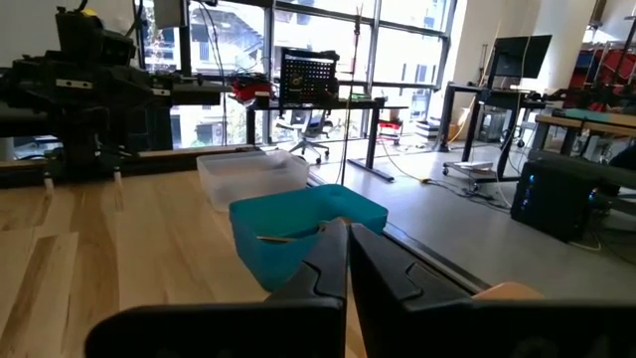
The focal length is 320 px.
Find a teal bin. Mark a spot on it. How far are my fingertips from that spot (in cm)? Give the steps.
Where the fingertips would meet: at (354, 235), depth: about 10.9 cm
Teal bin: at (279, 215), depth: about 46.9 cm
Forward = object depth - fingertip depth = 46.9 - 10.9 = 36.0 cm
Right of the fingertips: about -7.3 cm
Down from the fingertips: about 3.3 cm
Distance = sqrt(forward^2 + right^2 + down^2) = sqrt(36.0^2 + (-7.3)^2 + 3.3^2) = 36.9 cm
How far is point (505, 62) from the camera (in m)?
3.035
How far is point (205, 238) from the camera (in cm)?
46.3
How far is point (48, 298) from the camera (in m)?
0.328
